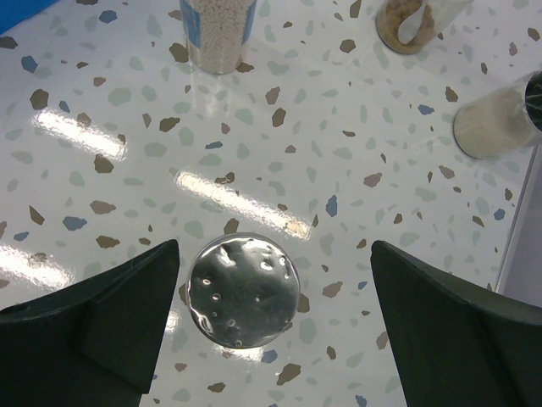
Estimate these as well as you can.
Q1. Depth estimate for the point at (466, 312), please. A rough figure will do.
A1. 7 centimetres.

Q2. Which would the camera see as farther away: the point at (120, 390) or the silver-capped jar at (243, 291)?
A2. The silver-capped jar at (243, 291).

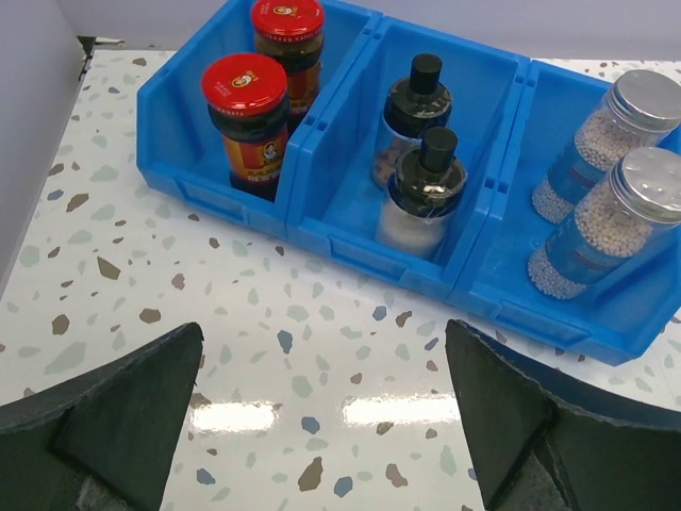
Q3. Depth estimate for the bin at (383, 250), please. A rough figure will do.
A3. 35 centimetres.

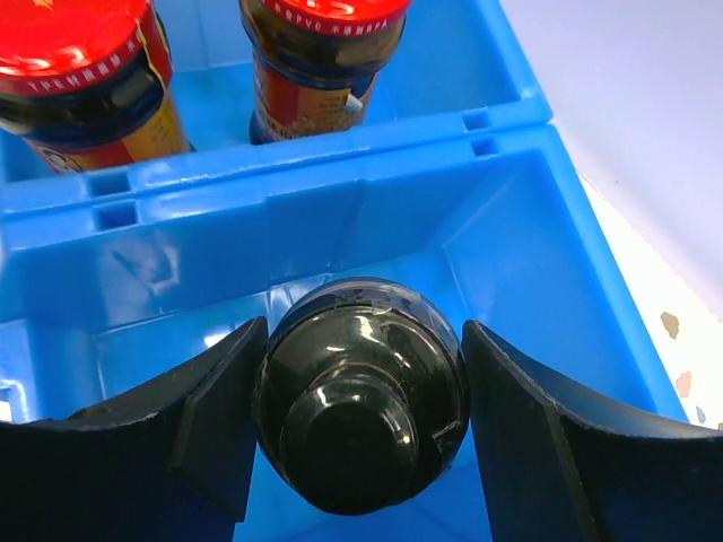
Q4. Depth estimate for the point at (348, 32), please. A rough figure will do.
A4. 15 centimetres.

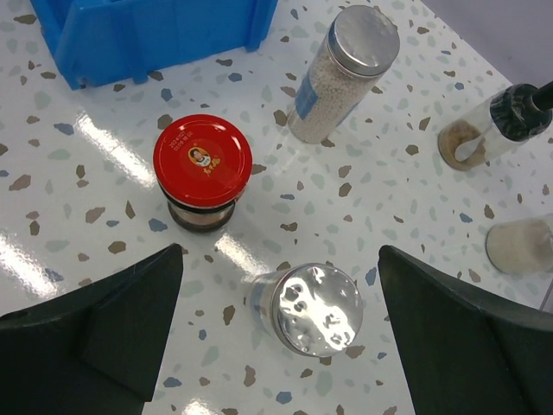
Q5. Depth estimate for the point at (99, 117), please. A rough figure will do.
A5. 35 centimetres.

